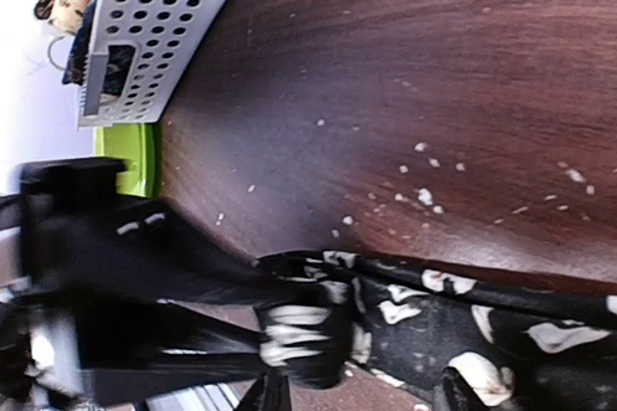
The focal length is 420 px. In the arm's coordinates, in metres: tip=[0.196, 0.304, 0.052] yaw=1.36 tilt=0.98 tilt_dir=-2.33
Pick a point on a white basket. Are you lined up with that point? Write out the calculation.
White basket: at (157, 9)
Where the gripper would land if it went straight down: (444, 353)
Gap right in the image ≈ -0.176 m
Gap up in the image ≈ 0.156 m
Image right, in the arm's axes = (cos(yaw), sin(yaw)) = (cos(1.36), sin(1.36)) = (0.209, 0.978)
Image up, in the arm's axes = (-sin(yaw), cos(yaw)) = (-0.978, 0.209)
Move = gap right × image right + gap up × image up = -0.176 × (0.209, 0.978) + 0.156 × (-0.978, 0.209) = (-0.189, -0.140) m
Goal = tip + move = (0.196, 0.304) + (-0.189, -0.140) = (0.007, 0.164) m
Distance to move = √((-0.189)² + (-0.140)²) = 0.235 m
Lined up (within 0.02 m)? 0.235 ≥ 0.02, so no
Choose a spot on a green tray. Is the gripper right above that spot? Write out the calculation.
Green tray: at (132, 143)
Where the gripper would land if it went straight down: (444, 353)
Gap right in the image ≈ -0.369 m
Gap up in the image ≈ 0.089 m
Image right, in the arm's axes = (cos(yaw), sin(yaw)) = (cos(1.36), sin(1.36)) = (0.209, 0.978)
Image up, in the arm's axes = (-sin(yaw), cos(yaw)) = (-0.978, 0.209)
Move = gap right × image right + gap up × image up = -0.369 × (0.209, 0.978) + 0.089 × (-0.978, 0.209) = (-0.164, -0.342) m
Goal = tip + move = (0.196, 0.304) + (-0.164, -0.342) = (0.032, -0.038) m
Distance to move = √((-0.164)² + (-0.342)²) = 0.379 m
Lined up (within 0.02 m)? 0.379 ≥ 0.02, so no
